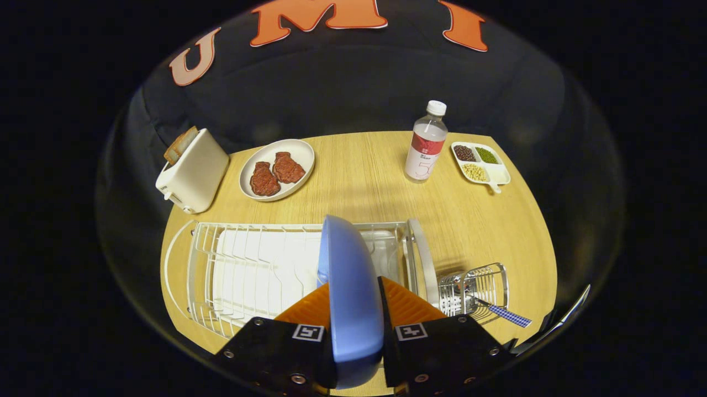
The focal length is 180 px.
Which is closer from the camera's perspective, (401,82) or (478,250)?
(478,250)

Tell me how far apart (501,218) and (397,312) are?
0.354 meters

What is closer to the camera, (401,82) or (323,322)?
(323,322)

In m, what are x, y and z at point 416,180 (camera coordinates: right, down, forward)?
(0.116, -0.059, 0.344)

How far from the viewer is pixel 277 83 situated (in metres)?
0.334

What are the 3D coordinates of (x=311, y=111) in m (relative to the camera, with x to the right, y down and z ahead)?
(-0.133, -0.308, 0.440)

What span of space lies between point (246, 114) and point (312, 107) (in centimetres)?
22.0

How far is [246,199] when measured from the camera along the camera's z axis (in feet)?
1.156

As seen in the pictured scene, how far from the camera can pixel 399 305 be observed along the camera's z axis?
9.4cm

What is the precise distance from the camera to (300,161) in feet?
1.278

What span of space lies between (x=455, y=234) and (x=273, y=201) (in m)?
0.363

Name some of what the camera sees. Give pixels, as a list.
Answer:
- white wire dish rack (248, 270)
- wire basket (478, 286)
- plate (349, 292)
- spoon (500, 311)

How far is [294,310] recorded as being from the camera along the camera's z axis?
0.284 feet

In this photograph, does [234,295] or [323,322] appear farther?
[234,295]

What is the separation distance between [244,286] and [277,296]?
0.071 m

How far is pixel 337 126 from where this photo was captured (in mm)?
495

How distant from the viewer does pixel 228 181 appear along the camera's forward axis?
1.275ft

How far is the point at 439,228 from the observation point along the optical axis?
0.985 feet
